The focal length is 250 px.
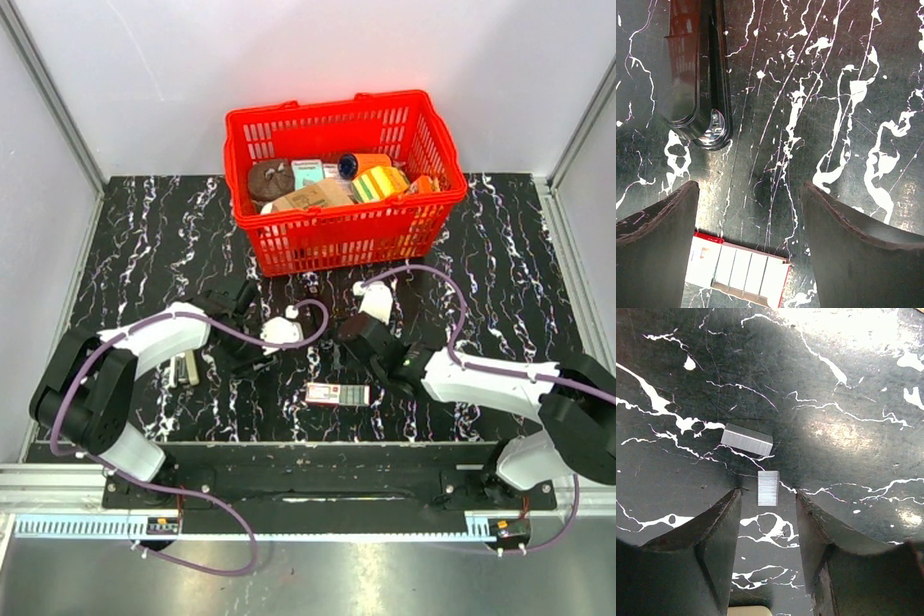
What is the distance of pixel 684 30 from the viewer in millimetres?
160

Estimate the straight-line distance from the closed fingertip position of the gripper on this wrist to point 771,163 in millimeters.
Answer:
64

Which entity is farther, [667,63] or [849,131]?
[849,131]

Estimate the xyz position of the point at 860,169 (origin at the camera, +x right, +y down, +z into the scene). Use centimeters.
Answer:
(7.2, 1.2, 20.4)

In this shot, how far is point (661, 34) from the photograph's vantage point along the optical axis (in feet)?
0.719

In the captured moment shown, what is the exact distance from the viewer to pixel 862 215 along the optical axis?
0.096 meters

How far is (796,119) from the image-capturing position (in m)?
0.209

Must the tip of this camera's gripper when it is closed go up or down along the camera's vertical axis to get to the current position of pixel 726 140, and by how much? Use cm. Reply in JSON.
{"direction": "up", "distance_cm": 3.3}

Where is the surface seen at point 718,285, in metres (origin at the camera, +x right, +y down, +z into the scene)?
(-0.043, 0.110, 0.206)

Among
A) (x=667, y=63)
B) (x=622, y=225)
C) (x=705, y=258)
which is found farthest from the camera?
(x=705, y=258)

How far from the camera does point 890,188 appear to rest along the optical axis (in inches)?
7.97

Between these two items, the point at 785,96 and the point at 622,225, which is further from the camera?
the point at 785,96

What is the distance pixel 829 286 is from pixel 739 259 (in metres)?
0.123

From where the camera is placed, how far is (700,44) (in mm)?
158

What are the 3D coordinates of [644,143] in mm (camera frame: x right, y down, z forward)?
(-114, -10, 219)

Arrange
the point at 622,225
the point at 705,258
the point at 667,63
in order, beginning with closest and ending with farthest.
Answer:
the point at 622,225 < the point at 667,63 < the point at 705,258

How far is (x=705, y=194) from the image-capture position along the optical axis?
21.3cm

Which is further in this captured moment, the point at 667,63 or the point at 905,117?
the point at 905,117

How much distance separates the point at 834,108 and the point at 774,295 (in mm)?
157

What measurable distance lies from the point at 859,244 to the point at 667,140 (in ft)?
0.623

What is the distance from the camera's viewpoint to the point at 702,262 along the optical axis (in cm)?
20.1

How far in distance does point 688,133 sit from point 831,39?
13.9 cm

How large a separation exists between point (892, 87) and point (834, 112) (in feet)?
0.157

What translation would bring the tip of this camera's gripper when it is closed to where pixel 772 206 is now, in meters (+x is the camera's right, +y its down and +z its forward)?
(0.014, 0.022, 0.061)

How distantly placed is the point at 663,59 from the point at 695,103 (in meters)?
0.040

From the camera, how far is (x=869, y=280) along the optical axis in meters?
0.067

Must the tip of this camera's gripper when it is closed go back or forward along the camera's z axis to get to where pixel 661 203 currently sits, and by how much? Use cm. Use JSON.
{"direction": "back", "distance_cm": 4.5}
